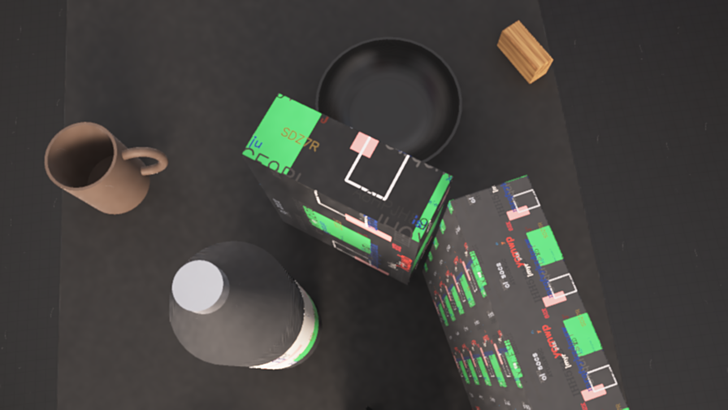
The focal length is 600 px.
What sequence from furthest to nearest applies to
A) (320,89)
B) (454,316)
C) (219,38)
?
(219,38), (320,89), (454,316)

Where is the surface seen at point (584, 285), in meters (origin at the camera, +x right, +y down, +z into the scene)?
(0.240, 0.088, 0.657)

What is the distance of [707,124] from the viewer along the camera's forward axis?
163.2 centimetres

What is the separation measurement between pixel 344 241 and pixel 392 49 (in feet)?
0.821

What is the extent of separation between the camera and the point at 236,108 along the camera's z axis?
72.7 centimetres

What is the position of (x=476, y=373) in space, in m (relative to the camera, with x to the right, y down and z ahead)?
(0.098, 0.146, 0.523)

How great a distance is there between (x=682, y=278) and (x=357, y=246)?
4.068 feet

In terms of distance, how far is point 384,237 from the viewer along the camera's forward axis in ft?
1.631

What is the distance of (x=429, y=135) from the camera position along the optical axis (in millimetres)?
700

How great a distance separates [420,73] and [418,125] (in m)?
0.063

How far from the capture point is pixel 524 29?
705 mm

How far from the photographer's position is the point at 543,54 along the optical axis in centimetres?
69.5

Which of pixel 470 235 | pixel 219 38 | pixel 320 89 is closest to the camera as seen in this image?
pixel 470 235

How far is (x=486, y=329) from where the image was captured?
41.7cm

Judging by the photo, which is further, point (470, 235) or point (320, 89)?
point (320, 89)

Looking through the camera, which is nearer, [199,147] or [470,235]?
[470,235]

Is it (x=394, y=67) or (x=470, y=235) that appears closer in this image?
(x=470, y=235)

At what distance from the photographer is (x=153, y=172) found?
0.681 m

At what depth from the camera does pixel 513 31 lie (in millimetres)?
704

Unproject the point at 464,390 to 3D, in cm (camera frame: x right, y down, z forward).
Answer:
(10.5, 19.4, 63.1)

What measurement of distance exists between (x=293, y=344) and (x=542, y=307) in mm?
215

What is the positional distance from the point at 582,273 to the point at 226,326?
427 mm

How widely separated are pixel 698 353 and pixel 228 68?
1.333 m
